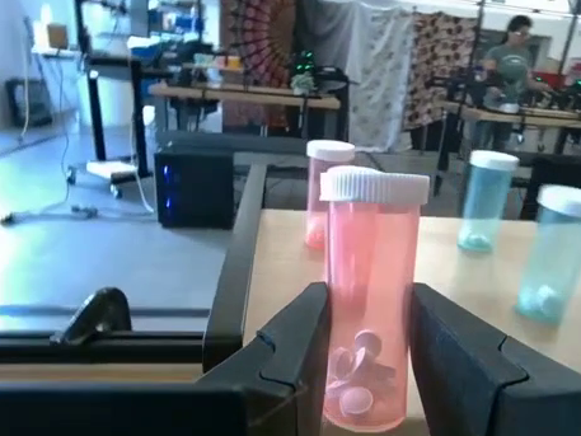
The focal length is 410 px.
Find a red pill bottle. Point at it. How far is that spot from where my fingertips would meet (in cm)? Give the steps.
Where the fingertips would meet: at (375, 304), depth ≈ 11.0 cm
Red pill bottle: at (369, 299), depth ≈ 9.6 cm
Ahead = object depth - fingertip depth = 9.6 - 11.0 = -1.4 cm
Right of the fingertips ≈ -0.3 cm
Down from the fingertips ≈ -0.3 cm
Total distance = √(ahead² + right² + down²) = √((-1.4)² + (-0.3)² + (-0.3)²) = 1.5 cm
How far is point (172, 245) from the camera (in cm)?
248.2
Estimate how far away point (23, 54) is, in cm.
414.4
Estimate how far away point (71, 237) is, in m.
2.476
